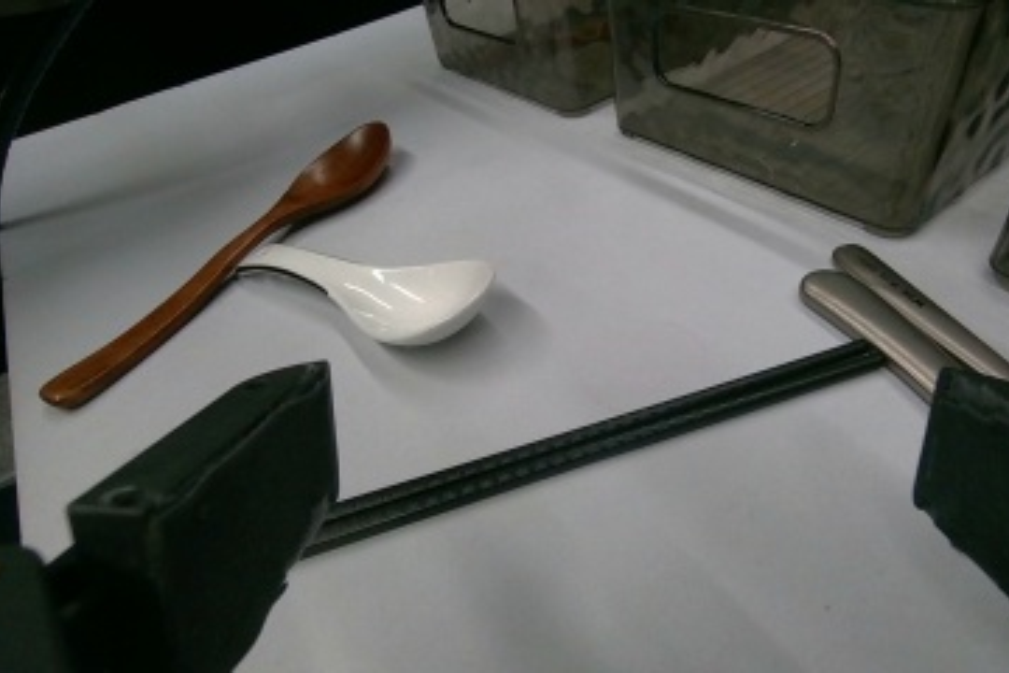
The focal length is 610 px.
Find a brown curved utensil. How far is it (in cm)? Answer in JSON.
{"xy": [346, 169], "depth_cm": 28.4}
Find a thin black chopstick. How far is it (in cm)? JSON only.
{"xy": [368, 514], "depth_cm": 16.1}
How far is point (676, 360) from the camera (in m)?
0.18
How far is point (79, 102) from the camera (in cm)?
49.2
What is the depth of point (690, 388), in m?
0.18
